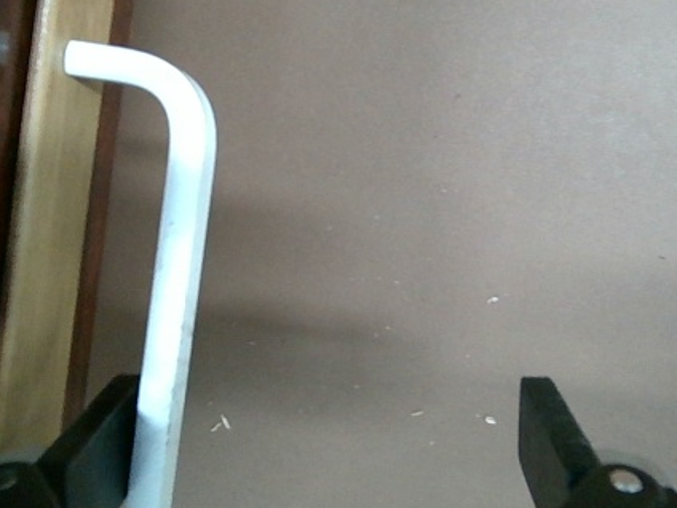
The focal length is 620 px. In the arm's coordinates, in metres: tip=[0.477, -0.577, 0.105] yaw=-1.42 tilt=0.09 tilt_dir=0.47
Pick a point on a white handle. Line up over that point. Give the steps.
White handle: at (88, 59)
Spot straight below the gripper: (360, 313)
Error right in the picture: about -0.049 m
Error up in the picture: about 0.088 m
Picture right, in the arm's axes = (cos(yaw), sin(yaw)) = (cos(-1.42), sin(-1.42)) = (0.150, -0.989)
Picture up, in the arm's axes = (-sin(yaw), cos(yaw)) = (0.989, 0.150)
Move = error right * picture right + error up * picture up = -0.049 * (0.150, -0.989) + 0.088 * (0.989, 0.150) = (0.080, 0.062) m
Goal = tip + move = (0.477, -0.577) + (0.080, 0.062) = (0.557, -0.515) m
Length of the move = sqrt(0.080^2 + 0.062^2) = 0.101 m
Lined up to begin with (within 0.02 m)? 0.101 >= 0.02, so no
